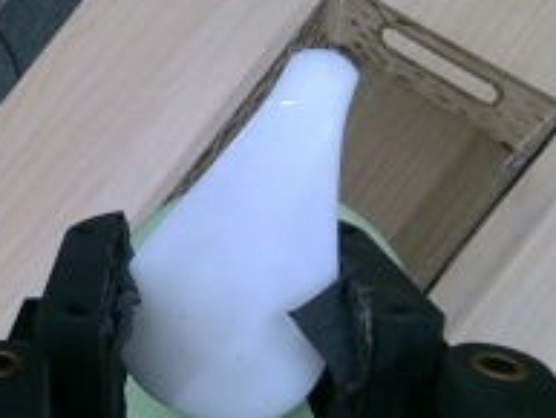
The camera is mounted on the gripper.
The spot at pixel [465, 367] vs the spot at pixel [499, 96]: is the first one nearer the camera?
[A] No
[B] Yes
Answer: [B]
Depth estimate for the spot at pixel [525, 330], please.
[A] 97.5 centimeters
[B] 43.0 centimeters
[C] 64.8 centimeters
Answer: [B]
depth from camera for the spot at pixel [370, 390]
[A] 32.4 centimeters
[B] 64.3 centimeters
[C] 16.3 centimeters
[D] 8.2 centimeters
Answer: [D]
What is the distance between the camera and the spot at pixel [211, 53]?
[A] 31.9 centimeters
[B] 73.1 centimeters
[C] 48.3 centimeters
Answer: [C]
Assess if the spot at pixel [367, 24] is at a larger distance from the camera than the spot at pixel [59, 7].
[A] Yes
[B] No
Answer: [B]
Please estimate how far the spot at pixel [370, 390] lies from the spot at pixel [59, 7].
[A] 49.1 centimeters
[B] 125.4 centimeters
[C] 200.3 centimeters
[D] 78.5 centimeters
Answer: [B]
